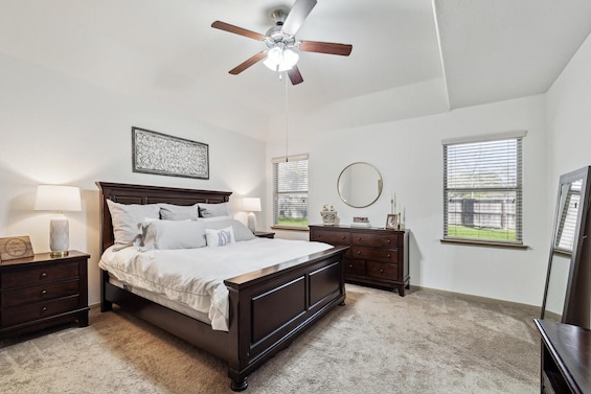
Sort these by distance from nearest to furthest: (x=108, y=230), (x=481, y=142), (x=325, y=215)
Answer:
(x=108, y=230) < (x=481, y=142) < (x=325, y=215)

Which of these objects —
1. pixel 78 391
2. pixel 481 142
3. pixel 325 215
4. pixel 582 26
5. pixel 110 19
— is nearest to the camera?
pixel 78 391

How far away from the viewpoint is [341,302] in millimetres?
3344

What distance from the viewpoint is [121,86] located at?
3387 millimetres

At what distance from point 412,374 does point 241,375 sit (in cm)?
123

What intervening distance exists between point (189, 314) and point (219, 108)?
132 inches

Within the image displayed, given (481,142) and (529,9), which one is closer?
(529,9)

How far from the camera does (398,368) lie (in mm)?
2123

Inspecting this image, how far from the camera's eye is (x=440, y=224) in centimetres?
401

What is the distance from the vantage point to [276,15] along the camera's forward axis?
8.19 ft

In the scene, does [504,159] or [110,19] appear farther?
[504,159]

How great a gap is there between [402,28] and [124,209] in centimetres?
346

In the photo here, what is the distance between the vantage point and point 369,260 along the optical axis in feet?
13.3

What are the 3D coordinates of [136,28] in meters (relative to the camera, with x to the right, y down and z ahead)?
(-1.59, -1.67, 2.70)

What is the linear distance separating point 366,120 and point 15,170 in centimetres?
447

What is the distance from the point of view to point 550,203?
3323 mm

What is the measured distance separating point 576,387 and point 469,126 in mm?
3743

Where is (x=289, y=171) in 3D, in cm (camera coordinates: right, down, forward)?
(-15, -50, 554)

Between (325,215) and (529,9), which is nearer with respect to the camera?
(529,9)

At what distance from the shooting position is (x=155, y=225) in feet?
9.49

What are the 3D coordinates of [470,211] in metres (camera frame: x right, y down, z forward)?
(2.33, 0.20, 3.88)

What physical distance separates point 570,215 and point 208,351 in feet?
11.0

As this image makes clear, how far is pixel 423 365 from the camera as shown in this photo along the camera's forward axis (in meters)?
2.17
